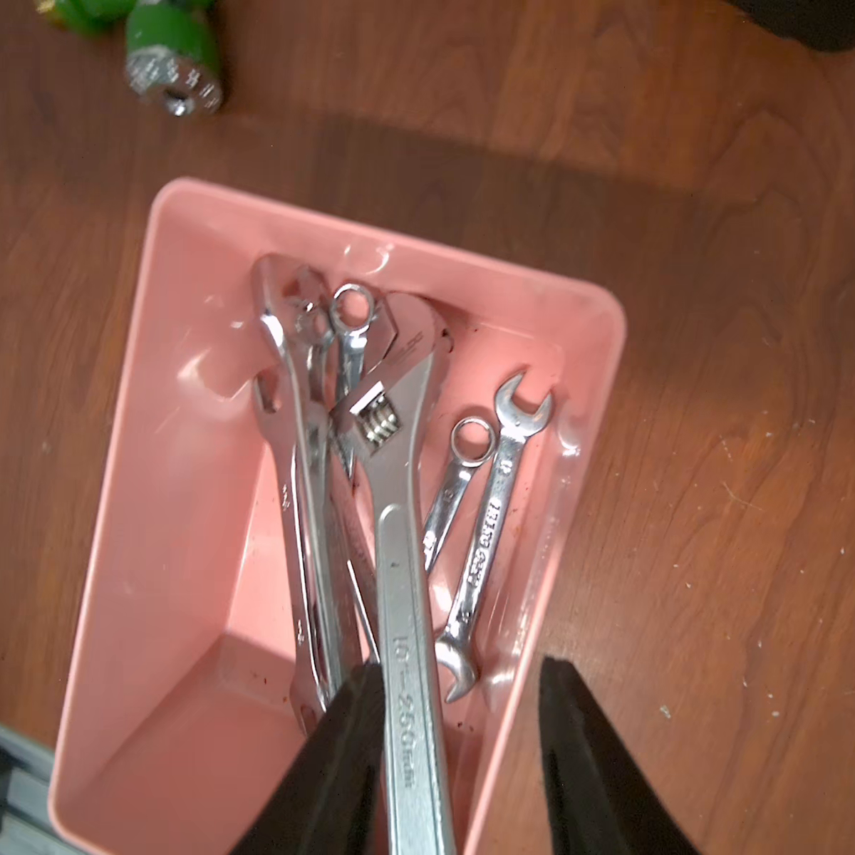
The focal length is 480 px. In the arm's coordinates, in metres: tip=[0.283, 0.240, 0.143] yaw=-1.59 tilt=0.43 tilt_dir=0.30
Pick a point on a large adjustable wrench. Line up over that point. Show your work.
Large adjustable wrench: at (381, 414)
Spot straight below the gripper: (515, 523)
Gap right in the picture ≈ -0.055 m
Gap up in the picture ≈ 0.049 m
Picture right, in the arm's axes = (cos(yaw), sin(yaw)) = (cos(-1.59), sin(-1.59)) = (-0.019, -1.000)
Picture up, in the arm's axes = (-sin(yaw), cos(yaw)) = (1.000, -0.019)
Move = gap right × picture right + gap up × picture up = -0.055 × (-0.019, -1.000) + 0.049 × (1.000, -0.019) = (0.050, 0.054) m
Target = tip + move = (0.283, 0.240) + (0.050, 0.054) = (0.333, 0.294) m
Length of the move = √(0.050² + 0.054²) = 0.074 m
Lined up already (within 0.02 m)? 0.074 ≥ 0.02, so no
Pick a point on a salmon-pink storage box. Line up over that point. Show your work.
Salmon-pink storage box: at (182, 737)
Spot straight below the gripper: (515, 523)
Gap right in the picture ≈ -0.149 m
Gap up in the picture ≈ -0.091 m
Picture right, in the arm's axes = (cos(yaw), sin(yaw)) = (cos(-1.59), sin(-1.59)) = (-0.019, -1.000)
Picture up, in the arm's axes = (-sin(yaw), cos(yaw)) = (1.000, -0.019)
Move = gap right × picture right + gap up × picture up = -0.149 × (-0.019, -1.000) + (-0.091) × (1.000, -0.019) = (-0.088, 0.151) m
Target = tip + move = (0.283, 0.240) + (-0.088, 0.151) = (0.195, 0.391) m
Length of the move = √((-0.088)² + 0.151²) = 0.175 m
Lined up already (within 0.02 m)? 0.175 ≥ 0.02, so no
